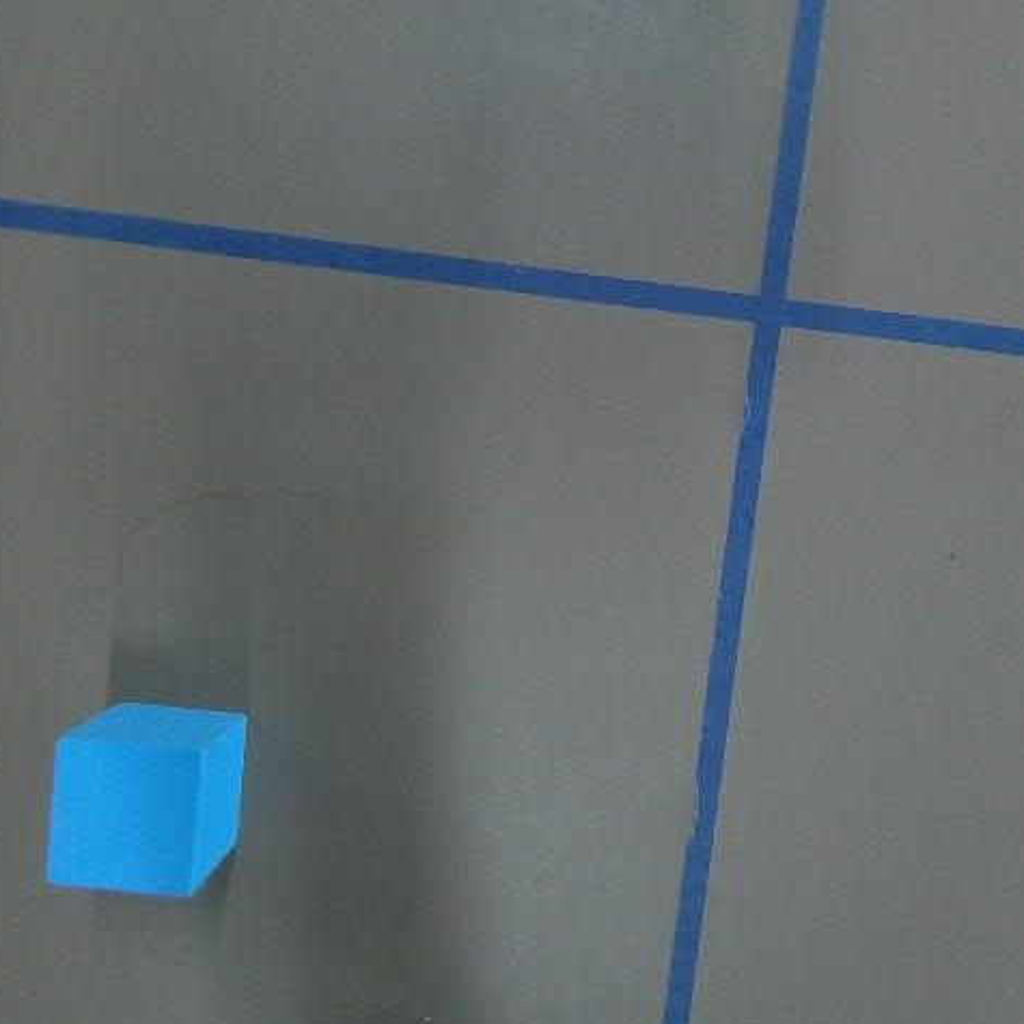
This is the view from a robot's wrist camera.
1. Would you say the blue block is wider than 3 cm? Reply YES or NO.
YES
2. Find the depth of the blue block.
32.9 cm
